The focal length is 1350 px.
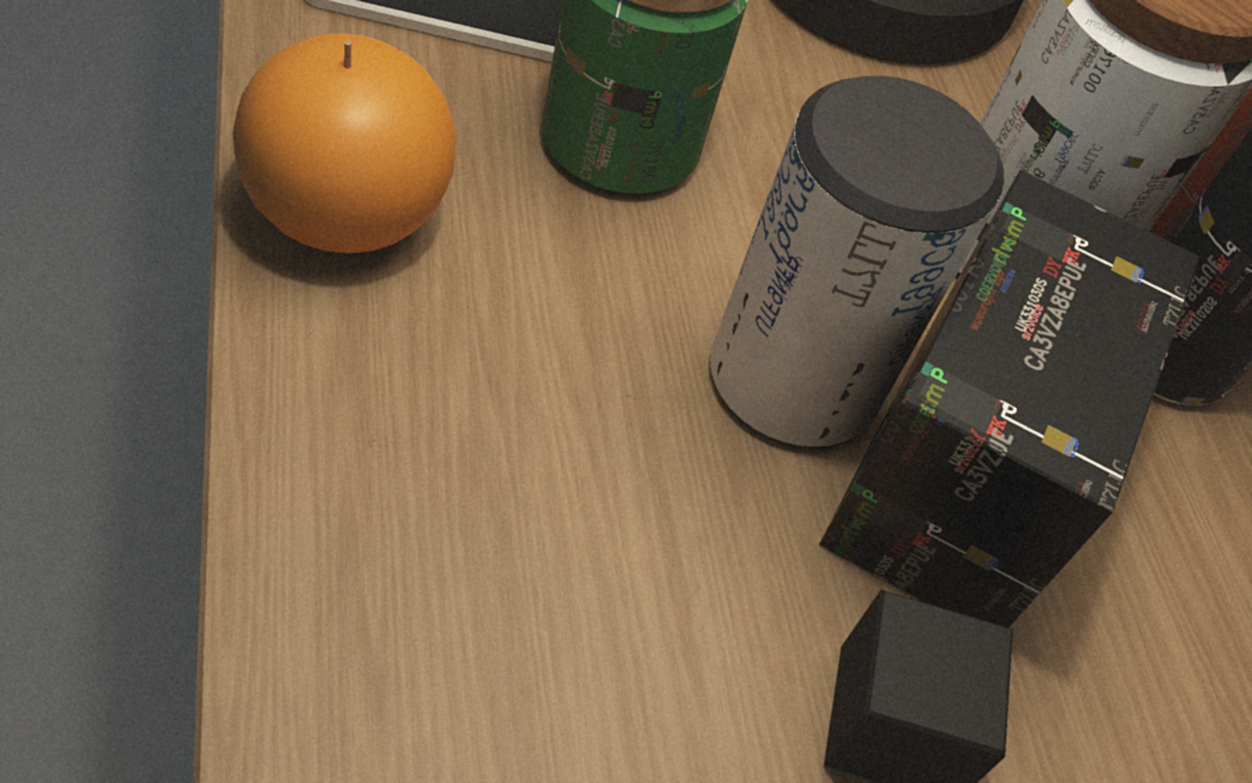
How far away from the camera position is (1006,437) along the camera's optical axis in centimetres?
39.2

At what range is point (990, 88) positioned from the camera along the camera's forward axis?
2.061ft

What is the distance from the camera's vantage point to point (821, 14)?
0.616 meters

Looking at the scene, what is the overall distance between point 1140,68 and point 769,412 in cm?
16.7

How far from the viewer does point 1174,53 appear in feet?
1.442

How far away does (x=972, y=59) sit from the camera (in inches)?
25.17

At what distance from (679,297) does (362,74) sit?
145 mm

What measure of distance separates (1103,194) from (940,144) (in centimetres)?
10.9

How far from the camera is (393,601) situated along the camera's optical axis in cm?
42.1

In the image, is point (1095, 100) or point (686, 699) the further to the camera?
point (1095, 100)

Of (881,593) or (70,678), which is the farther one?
(70,678)

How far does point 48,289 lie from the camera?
5.034 ft

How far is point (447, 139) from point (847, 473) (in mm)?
185

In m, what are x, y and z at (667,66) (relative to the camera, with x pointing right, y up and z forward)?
(0.015, 0.117, 0.486)

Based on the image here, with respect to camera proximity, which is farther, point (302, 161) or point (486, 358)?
point (486, 358)

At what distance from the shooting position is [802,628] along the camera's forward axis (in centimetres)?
44.1

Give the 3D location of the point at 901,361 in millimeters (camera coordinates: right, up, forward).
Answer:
(93, 10, 454)

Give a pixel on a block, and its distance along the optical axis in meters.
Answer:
(920, 695), 0.387 meters

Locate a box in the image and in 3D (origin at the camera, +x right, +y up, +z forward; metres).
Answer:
(1017, 407), at (0.116, -0.005, 0.400)
